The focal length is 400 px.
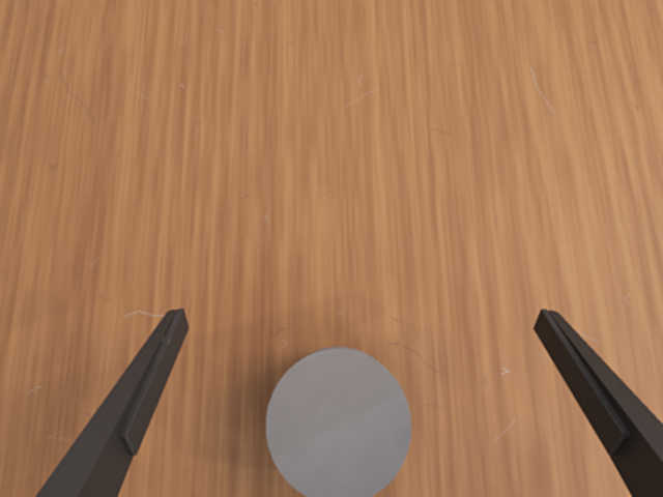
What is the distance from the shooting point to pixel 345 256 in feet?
0.499

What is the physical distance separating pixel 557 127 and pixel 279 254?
12.4 centimetres

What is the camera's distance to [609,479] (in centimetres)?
13.4

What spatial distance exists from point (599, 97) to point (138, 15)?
0.663 ft

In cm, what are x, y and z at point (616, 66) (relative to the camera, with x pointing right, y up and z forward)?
(12.0, 7.6, 16.6)

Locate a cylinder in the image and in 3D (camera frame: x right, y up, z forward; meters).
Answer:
[338,425], at (0.002, -0.054, 0.120)

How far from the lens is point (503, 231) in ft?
0.501

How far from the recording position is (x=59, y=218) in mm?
158

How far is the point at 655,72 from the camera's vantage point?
16.5 cm

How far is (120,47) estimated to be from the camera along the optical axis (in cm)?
17.4

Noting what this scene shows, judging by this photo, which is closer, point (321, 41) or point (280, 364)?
point (280, 364)

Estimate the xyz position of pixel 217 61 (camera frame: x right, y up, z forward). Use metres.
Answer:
(-0.050, 0.081, 0.171)

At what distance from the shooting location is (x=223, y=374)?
14.4 centimetres

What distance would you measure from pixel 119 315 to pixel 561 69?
0.204 meters

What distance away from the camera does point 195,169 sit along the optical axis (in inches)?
6.35

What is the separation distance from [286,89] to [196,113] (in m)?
0.039
